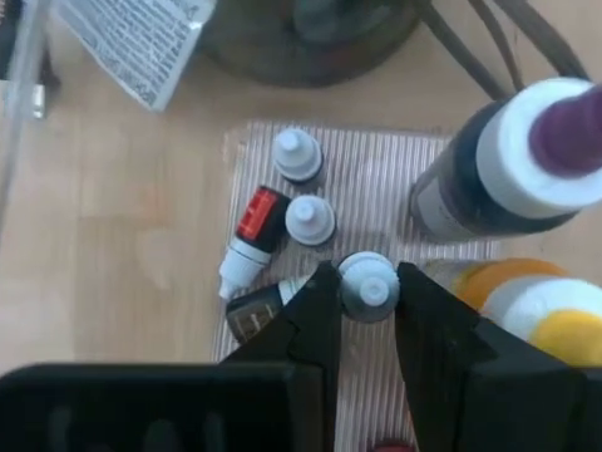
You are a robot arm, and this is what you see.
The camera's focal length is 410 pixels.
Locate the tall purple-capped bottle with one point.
(x=553, y=138)
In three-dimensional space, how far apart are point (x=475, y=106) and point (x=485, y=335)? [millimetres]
142 millimeters
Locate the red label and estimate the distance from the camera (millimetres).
(x=248, y=232), 164 millimeters
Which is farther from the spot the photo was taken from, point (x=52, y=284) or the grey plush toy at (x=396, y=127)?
I can't see the grey plush toy here.
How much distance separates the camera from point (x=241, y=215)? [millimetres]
186 millimeters
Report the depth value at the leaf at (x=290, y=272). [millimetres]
The camera can't see the leaf from here.
